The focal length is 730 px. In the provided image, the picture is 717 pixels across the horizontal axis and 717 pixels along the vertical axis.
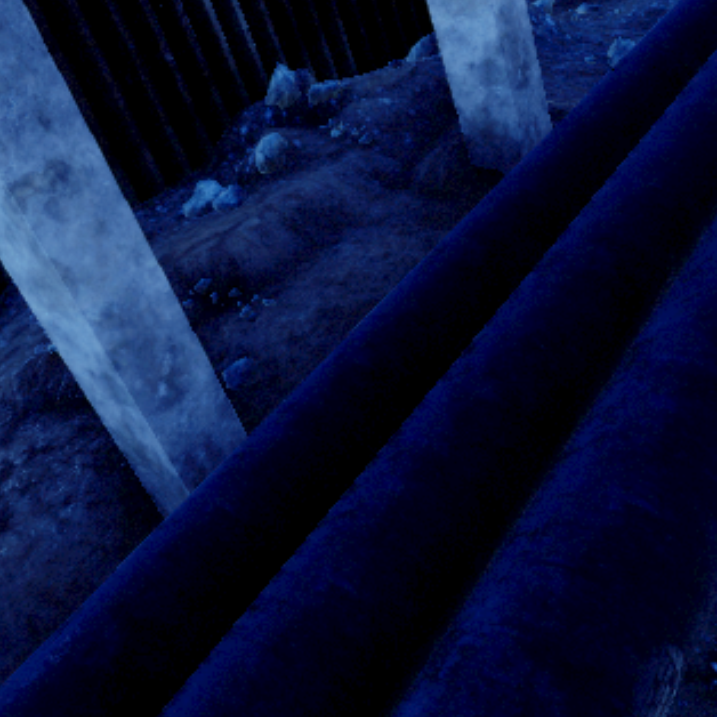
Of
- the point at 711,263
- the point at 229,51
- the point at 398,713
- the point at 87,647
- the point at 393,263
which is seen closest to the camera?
the point at 398,713

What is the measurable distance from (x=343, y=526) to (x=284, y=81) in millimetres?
7907

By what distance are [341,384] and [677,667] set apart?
6.85 ft

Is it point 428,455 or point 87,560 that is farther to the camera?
point 87,560

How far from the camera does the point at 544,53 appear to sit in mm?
10793

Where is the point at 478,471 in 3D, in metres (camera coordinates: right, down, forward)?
(0.48, 0.49, 3.21)

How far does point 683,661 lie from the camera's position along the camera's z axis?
2476 mm

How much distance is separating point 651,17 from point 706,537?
11400mm

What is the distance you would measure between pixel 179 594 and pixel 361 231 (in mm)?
5119

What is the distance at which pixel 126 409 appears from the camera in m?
4.40

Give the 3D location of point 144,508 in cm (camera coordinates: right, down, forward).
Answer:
(-161, 112, 519)

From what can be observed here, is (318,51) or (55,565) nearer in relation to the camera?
(55,565)

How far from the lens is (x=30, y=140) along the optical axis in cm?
368

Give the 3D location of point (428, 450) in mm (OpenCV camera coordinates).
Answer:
(276, 411, 3248)

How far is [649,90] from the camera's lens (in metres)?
6.58

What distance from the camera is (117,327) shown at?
4133mm

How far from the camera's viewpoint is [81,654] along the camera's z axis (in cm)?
283

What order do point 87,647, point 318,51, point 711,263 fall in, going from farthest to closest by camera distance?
point 318,51
point 711,263
point 87,647

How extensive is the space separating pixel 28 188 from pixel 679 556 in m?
3.36

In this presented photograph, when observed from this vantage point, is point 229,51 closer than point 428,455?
No

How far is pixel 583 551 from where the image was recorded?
99.9 inches

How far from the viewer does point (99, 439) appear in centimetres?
567

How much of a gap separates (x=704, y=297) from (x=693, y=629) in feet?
5.21
